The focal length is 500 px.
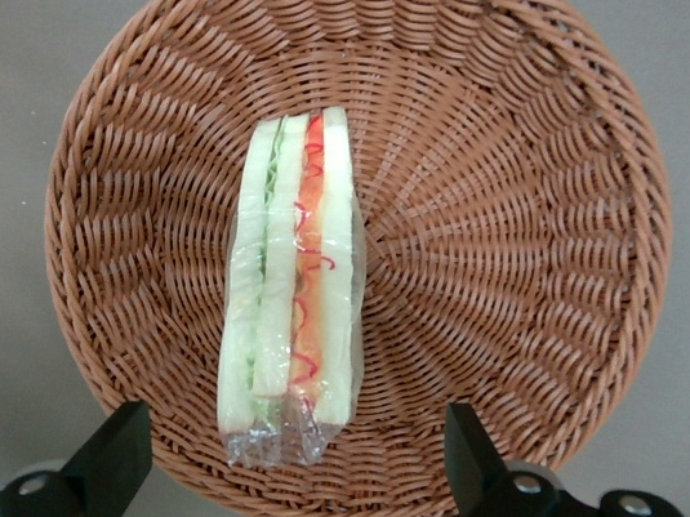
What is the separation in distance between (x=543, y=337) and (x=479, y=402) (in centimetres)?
5.2

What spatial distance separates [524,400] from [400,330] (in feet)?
0.245

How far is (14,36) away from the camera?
0.272 metres

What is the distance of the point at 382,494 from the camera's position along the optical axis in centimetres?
27.3

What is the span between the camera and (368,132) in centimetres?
26.1

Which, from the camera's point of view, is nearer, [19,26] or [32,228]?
[19,26]

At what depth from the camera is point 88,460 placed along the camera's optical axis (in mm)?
114

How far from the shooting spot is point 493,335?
0.924 ft

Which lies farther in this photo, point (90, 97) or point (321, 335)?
point (90, 97)

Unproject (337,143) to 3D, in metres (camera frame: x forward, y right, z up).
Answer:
(0.229, -0.004, 0.053)

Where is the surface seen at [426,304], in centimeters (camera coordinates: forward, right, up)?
(27.6, 4.5, -2.5)

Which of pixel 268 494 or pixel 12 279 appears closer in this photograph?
pixel 268 494

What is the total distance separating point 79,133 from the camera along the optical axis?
0.225m

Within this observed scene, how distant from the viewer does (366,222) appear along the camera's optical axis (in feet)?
0.885

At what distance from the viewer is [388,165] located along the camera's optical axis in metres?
0.262

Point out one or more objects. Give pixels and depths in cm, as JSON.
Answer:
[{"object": "basket", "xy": [503, 231], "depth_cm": 26.6}, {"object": "sandwich", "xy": [290, 282], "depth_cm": 19.2}]

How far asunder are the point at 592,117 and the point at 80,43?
26.7cm

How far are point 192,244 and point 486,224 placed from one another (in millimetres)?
161
